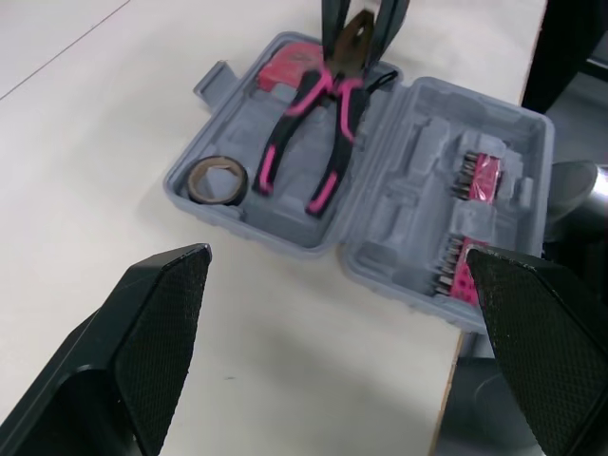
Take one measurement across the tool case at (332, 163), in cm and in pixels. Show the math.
Real size ≈ 25.6 cm
Edges: (208, 121), (542, 235)
Size in pixels = √((542 - 208)² + (235 - 121)²) = 353 px
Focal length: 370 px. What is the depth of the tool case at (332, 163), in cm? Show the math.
Distance from the camera = focal length × real size / size in pixels = 370 × 25.6 / 353 = 26.8 cm
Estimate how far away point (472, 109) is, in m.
0.318
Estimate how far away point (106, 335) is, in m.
0.059
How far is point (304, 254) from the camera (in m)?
0.230
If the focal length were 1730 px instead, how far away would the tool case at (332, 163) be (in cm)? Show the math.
Distance from the camera = focal length × real size / size in pixels = 1730 × 25.6 / 353 = 125.5 cm
